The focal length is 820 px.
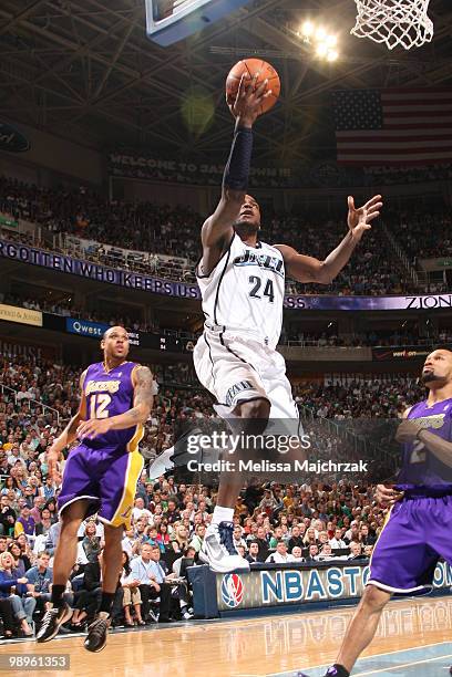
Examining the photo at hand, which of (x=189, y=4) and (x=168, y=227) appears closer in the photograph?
(x=189, y=4)

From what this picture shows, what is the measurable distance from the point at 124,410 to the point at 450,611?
10212mm

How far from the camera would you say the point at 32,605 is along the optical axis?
10359 mm

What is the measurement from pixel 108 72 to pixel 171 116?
4975 mm

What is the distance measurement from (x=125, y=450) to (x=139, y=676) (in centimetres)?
265

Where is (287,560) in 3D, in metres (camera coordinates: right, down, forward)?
(1.05, 3.81, 14.07)

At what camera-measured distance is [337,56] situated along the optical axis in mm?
24875

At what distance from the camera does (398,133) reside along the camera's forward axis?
27.0 metres

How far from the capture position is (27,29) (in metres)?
25.9

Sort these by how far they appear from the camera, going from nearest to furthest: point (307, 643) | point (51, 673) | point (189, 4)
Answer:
1. point (189, 4)
2. point (51, 673)
3. point (307, 643)

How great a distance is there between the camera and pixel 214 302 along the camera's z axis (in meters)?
4.01

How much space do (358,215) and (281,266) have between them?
820mm

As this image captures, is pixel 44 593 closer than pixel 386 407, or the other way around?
pixel 44 593

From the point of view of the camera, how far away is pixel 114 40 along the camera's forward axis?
27.0 metres

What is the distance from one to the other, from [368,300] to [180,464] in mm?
26484

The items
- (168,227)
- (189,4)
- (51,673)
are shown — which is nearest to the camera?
(189,4)

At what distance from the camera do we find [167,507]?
13.9m

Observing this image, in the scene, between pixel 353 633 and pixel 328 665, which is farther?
pixel 328 665

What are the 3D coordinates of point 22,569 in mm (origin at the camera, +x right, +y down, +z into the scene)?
(-2657, 3019, 10734)

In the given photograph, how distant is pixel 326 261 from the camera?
4.50 metres

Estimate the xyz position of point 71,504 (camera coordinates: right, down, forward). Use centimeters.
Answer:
(-99, 107, 525)

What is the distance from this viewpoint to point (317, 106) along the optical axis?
31.1 m

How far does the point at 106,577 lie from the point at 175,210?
28.7 metres
